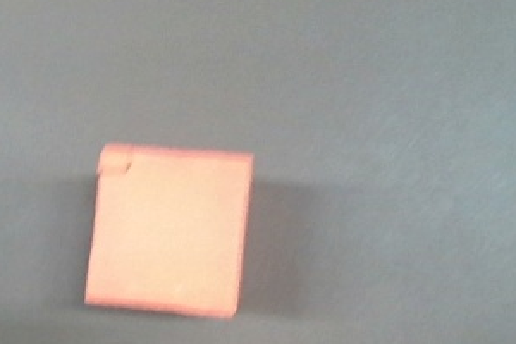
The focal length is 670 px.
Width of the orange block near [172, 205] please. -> 5.9 centimetres
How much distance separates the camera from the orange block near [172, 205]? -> 26.2 centimetres
